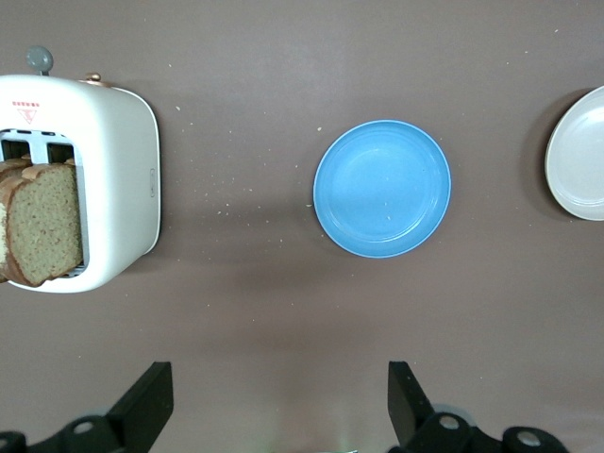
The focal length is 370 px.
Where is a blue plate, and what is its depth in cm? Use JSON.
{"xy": [381, 189], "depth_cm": 53.8}
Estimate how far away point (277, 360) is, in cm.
61.3
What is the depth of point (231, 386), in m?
0.622
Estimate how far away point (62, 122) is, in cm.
34.6
